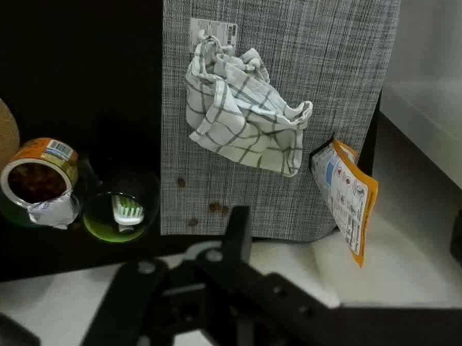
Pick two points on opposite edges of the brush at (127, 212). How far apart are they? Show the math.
Physical span ~ 4.3 cm
Endpoints: (112, 214), (144, 210)
Span in the image = sqrt((144 - 112)**2 + (214 - 210)**2) = 32 px
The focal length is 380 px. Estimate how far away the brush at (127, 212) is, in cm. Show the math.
Distance from the camera = focal length * physical span / span in the image = 380 * 4.3 / 32 = 51.1 cm
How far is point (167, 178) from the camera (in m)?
0.61
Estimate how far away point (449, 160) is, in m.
0.68
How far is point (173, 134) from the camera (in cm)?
57.1
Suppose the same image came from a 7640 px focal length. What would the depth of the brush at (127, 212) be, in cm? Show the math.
Distance from the camera = focal length * physical span / span in the image = 7640 * 4.3 / 32 = 1026.6 cm
